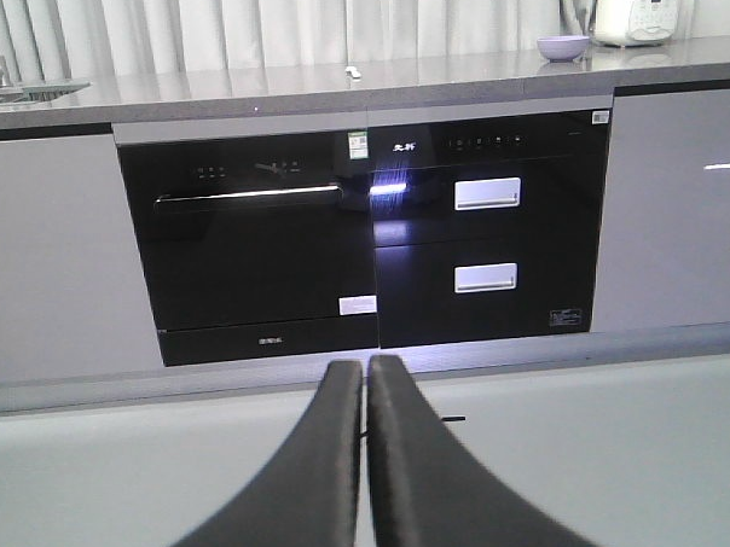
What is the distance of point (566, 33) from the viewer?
1964mm

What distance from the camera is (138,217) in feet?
4.790

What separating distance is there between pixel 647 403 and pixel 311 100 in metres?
1.172

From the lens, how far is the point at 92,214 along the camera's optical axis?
4.749ft

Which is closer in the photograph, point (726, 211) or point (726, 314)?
point (726, 211)

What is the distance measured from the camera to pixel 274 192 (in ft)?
4.901

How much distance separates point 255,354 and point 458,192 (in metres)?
0.714

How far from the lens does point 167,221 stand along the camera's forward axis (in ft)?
4.814

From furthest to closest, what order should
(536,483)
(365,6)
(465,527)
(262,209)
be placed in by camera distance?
(365,6)
(262,209)
(536,483)
(465,527)

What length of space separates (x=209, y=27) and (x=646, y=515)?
1.757 metres

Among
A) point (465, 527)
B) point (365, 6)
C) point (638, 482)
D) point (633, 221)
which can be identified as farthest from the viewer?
point (365, 6)

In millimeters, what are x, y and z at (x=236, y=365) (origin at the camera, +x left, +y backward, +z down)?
(362, -1715, 258)

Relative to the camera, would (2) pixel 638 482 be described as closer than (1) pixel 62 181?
Yes

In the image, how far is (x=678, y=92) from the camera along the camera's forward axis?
55.98 inches

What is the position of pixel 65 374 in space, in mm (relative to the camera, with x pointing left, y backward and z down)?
(802, -1644, 272)

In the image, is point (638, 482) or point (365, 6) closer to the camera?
point (638, 482)

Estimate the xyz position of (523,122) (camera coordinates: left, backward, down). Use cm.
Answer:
(-38.7, -147.1, -36.9)

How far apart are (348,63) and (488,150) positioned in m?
0.694

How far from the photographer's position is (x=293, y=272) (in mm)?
1612

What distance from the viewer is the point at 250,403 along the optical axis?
1728mm

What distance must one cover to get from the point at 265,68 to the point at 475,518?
1.964 meters

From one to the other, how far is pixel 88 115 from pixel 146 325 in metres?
0.550

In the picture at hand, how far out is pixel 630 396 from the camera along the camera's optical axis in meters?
1.669
